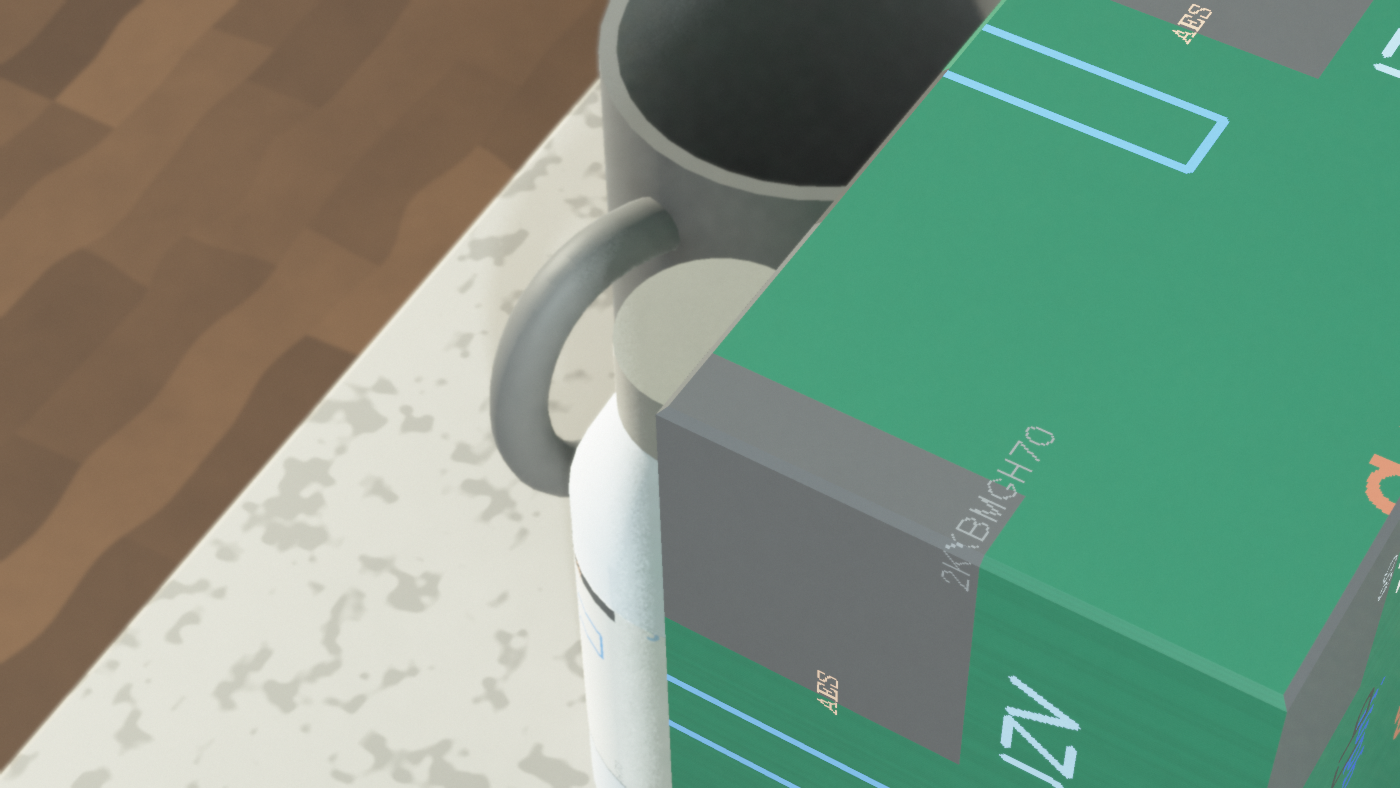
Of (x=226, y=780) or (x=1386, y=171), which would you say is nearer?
(x=1386, y=171)

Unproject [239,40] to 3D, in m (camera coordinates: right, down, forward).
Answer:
(-0.334, -0.256, 1.960)

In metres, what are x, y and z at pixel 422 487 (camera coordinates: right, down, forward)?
(-0.051, 0.017, 0.500)

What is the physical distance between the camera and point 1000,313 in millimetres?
239

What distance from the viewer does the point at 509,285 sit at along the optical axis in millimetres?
534

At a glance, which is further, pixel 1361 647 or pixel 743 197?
pixel 743 197

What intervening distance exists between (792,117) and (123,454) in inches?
49.63

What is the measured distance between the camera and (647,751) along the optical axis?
1.396 ft

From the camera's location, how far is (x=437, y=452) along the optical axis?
50.6cm

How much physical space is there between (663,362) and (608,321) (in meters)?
0.151

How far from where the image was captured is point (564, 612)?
481 millimetres

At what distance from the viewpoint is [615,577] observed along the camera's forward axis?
396 mm

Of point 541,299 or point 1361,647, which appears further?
point 541,299

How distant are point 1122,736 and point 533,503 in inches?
11.00

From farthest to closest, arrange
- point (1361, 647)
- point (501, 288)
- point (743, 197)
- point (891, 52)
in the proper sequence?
point (501, 288), point (891, 52), point (743, 197), point (1361, 647)

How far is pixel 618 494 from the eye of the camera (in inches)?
15.39

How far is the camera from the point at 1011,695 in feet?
0.759

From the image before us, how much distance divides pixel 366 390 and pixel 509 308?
3.4cm

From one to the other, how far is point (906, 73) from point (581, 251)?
0.090 metres

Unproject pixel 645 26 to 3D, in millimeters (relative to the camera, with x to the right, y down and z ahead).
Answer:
(-9, -63, 467)

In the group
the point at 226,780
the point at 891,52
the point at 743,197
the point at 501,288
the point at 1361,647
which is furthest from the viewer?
the point at 501,288

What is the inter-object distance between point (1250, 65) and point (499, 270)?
0.292 metres

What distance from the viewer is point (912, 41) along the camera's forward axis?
1.594ft
